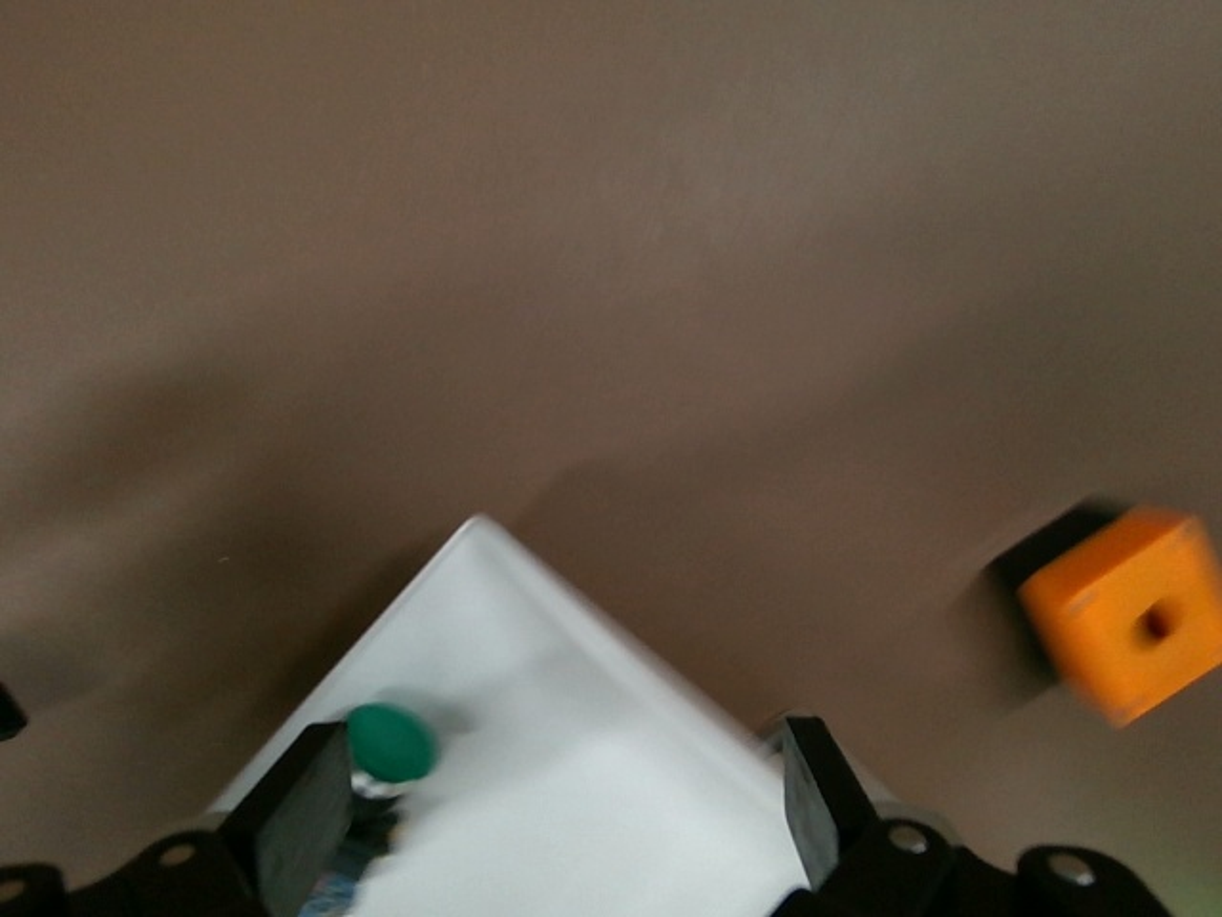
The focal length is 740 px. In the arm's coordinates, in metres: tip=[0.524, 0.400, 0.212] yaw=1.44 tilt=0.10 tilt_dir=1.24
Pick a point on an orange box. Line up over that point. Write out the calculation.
Orange box: at (1127, 610)
Spot straight below the gripper: (548, 521)
Gap right in the image ~ 0.284 m
Gap up in the image ~ -0.042 m
Image right, in the arm's axes = (cos(yaw), sin(yaw)) = (cos(1.44), sin(1.44)) = (0.130, 0.991)
Image up, in the arm's axes = (-sin(yaw), cos(yaw)) = (-0.991, 0.130)
Move = gap right * image right + gap up * image up = 0.284 * (0.130, 0.991) + (-0.042) * (-0.991, 0.130) = (0.079, 0.276) m
New position = tip + move = (0.524, 0.400) + (0.079, 0.276) = (0.603, 0.676) m
Distance to move = sqrt(0.079**2 + 0.276**2) = 0.287 m
Lined up before moving (within 0.02 m)? 0.287 >= 0.02, so no
